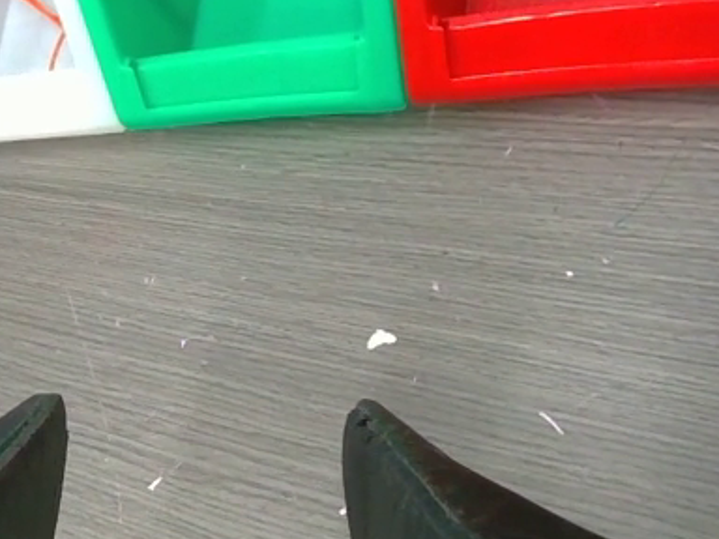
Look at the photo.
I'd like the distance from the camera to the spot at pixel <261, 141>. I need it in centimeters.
The depth is 34.3 cm.
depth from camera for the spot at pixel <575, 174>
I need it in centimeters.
Looks like 29.9 cm.
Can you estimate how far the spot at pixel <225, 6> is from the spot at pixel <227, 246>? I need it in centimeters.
It's about 11.4 cm.
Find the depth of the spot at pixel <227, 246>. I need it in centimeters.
Close to 33.3 cm.
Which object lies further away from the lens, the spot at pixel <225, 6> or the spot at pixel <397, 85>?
The spot at pixel <225, 6>, it's more distant.
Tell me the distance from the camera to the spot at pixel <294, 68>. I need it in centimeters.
Its depth is about 29.8 cm.
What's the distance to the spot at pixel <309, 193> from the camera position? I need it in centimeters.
About 32.9 cm from the camera.
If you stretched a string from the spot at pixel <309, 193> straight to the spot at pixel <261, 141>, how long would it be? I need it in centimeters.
About 3.5 cm.
